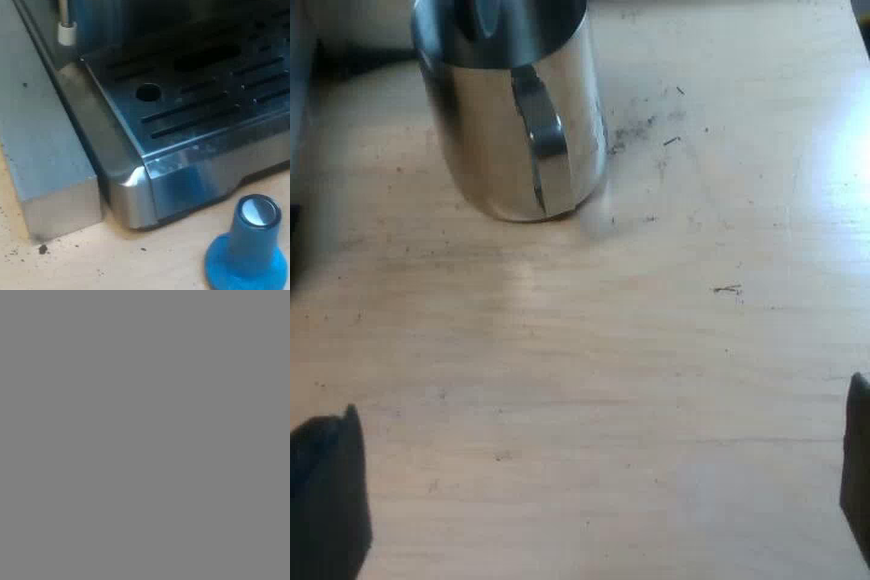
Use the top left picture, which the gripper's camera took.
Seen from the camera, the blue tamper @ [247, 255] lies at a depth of 12.9 inches.
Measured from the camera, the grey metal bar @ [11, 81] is 16.5 inches away.
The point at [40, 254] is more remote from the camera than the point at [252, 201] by 2.2 inches.
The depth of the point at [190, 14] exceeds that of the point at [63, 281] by 3.3 inches.
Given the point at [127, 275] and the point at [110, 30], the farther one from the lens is the point at [110, 30].
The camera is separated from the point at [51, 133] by 15.1 inches.
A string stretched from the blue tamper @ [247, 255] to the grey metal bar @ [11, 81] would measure 8.4 inches.
